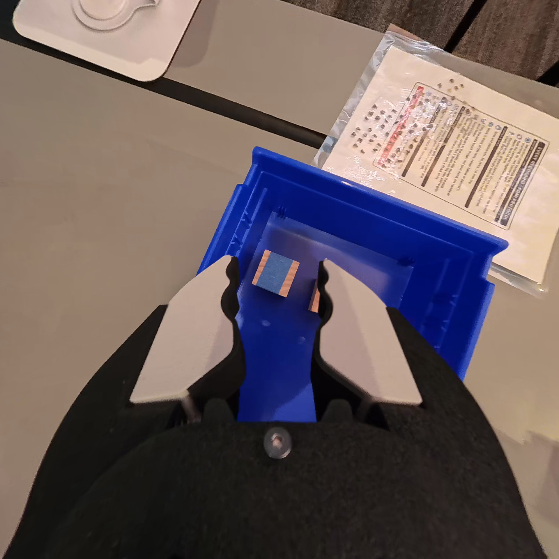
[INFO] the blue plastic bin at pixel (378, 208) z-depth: 20 cm.
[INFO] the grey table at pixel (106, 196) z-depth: 30 cm.
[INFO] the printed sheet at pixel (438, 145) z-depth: 29 cm.
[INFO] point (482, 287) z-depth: 18 cm.
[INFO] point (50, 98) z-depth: 31 cm.
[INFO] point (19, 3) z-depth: 32 cm.
